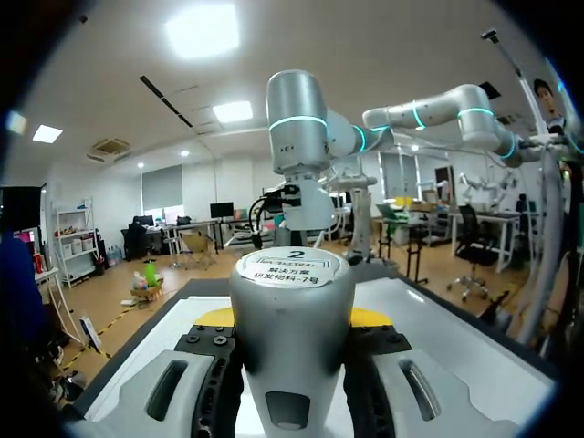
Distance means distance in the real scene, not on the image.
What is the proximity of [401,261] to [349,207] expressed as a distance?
2029 millimetres

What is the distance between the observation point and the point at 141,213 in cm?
423.5

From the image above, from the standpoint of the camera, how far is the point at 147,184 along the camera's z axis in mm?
4219

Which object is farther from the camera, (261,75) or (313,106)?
(261,75)

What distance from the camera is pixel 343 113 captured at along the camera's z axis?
121.38 inches

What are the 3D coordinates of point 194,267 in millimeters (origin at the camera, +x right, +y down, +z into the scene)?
(-1942, 797, 3257)

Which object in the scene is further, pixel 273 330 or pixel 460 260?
pixel 460 260

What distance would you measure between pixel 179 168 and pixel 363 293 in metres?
5.52

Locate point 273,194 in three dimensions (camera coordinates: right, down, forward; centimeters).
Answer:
(-3.6, -4.7, 28.9)

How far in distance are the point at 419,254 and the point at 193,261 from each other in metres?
4.06

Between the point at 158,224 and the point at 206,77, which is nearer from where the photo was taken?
the point at 206,77

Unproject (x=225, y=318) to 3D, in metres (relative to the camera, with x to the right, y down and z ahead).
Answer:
(-0.036, 0.047, 0.086)

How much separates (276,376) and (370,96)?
337.2 cm

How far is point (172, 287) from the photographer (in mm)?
2278

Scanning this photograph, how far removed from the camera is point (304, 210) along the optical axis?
0.28 m

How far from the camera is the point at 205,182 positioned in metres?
4.65

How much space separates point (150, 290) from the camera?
5.752 ft

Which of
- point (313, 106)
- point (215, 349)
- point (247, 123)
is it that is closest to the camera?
point (215, 349)

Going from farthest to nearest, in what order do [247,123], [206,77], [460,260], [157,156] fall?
1. [157,156]
2. [247,123]
3. [460,260]
4. [206,77]

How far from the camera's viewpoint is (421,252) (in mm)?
3047

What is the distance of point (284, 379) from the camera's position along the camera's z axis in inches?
2.49

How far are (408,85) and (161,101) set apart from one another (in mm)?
3488

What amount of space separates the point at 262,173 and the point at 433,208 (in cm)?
416.9
